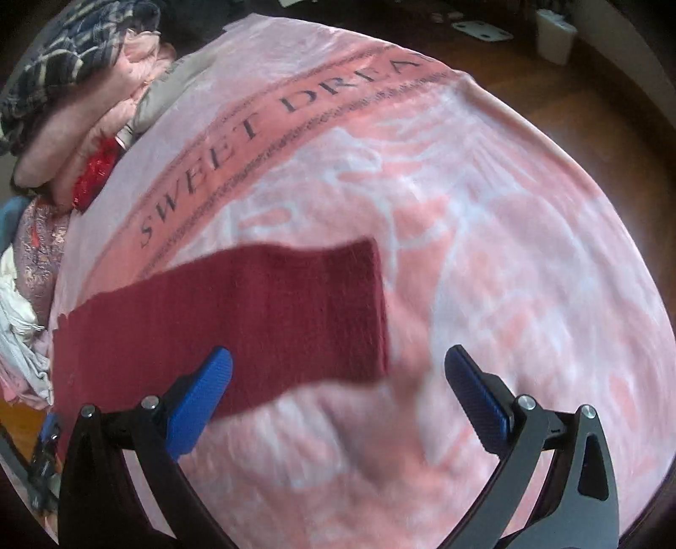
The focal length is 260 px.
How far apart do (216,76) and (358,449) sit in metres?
0.476

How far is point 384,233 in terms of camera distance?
12.9 centimetres

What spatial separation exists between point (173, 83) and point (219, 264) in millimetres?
489

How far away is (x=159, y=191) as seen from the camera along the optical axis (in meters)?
0.213

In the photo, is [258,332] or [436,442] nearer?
[436,442]

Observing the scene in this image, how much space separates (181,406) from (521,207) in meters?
0.175

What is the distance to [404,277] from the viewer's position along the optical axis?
0.121m

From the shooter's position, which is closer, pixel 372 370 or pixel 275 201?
pixel 372 370

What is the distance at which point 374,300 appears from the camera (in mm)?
122

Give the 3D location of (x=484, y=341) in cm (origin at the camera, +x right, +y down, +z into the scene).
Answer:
(6.6, 2.9, 10.1)

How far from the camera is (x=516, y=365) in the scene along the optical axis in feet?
0.299

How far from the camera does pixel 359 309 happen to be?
0.123m

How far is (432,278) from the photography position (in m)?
0.116

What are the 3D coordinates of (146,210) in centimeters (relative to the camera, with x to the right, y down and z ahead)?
(-20.3, -7.0, 21.4)

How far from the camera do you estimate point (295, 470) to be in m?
0.105

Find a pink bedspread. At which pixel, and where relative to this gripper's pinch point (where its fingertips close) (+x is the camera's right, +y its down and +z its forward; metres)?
[486, 219], offset (0.076, -0.066, -0.014)

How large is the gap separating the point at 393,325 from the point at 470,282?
41 mm

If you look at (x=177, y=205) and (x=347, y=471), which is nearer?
(x=347, y=471)
